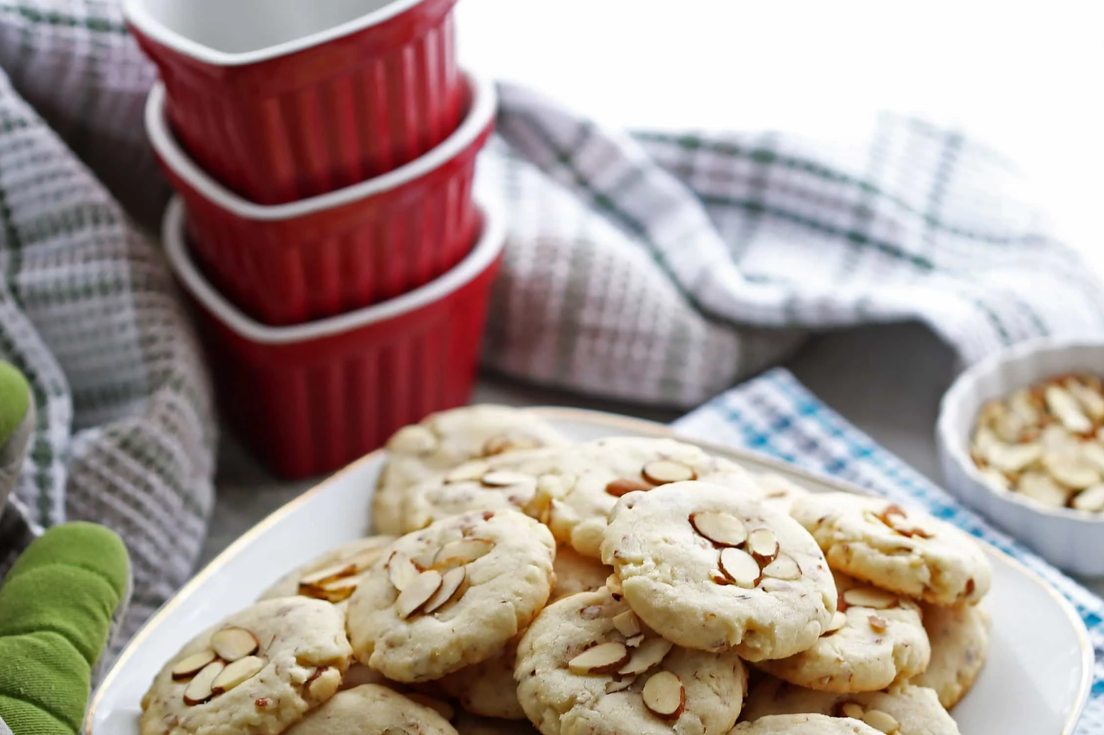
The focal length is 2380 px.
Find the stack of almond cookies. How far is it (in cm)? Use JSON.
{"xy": [594, 702], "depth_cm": 63.6}
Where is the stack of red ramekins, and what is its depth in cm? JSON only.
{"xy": [321, 181], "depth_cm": 78.7}
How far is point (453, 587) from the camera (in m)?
0.665
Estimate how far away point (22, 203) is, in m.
0.813
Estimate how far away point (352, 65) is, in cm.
75.9
